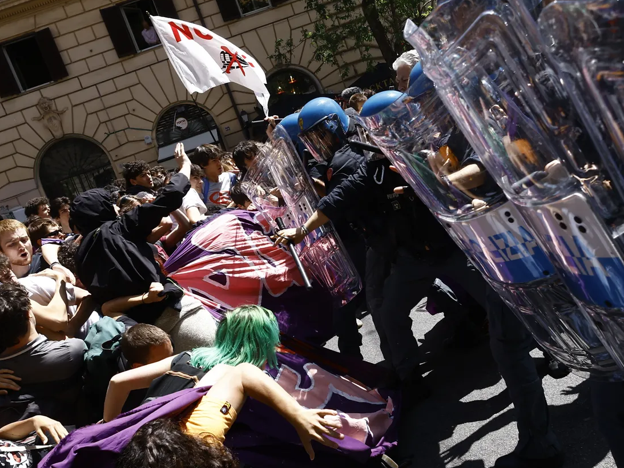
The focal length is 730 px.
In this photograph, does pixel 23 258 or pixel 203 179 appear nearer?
pixel 23 258

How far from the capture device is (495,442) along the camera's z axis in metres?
3.69

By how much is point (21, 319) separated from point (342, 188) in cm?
174

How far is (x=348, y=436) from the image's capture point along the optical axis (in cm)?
318

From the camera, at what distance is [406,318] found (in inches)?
171

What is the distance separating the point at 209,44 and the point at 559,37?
22.0ft

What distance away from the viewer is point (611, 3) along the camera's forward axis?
44.5 inches

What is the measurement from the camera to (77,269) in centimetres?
445

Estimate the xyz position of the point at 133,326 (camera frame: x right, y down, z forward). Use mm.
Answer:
(-843, 437, 3514)

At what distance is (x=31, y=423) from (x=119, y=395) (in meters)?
0.55

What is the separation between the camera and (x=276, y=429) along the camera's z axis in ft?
9.55

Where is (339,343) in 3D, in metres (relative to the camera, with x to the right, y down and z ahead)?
(0.19, 0.77, 5.14)

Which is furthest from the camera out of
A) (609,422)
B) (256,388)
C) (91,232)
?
(91,232)

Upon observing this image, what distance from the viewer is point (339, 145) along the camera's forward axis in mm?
4604

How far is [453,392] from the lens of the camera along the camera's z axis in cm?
449

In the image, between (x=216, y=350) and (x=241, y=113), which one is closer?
(x=216, y=350)

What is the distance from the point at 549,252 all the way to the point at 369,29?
1727 centimetres

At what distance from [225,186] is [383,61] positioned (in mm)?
13346

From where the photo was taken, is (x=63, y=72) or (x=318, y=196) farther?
(x=63, y=72)

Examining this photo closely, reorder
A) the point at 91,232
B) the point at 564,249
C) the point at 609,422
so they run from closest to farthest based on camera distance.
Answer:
1. the point at 564,249
2. the point at 609,422
3. the point at 91,232

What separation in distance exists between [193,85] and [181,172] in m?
2.92

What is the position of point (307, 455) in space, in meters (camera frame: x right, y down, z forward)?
(-0.02, 0.92, 3.02)

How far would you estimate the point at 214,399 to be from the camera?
101 inches
